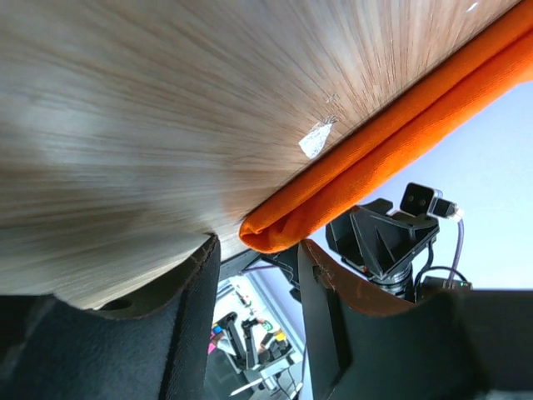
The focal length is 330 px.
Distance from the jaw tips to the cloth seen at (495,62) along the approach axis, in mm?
24 mm.

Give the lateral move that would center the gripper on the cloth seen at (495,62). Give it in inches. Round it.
3 in to the right.

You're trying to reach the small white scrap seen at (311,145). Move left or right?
Right.

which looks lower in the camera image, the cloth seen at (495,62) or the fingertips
The fingertips.

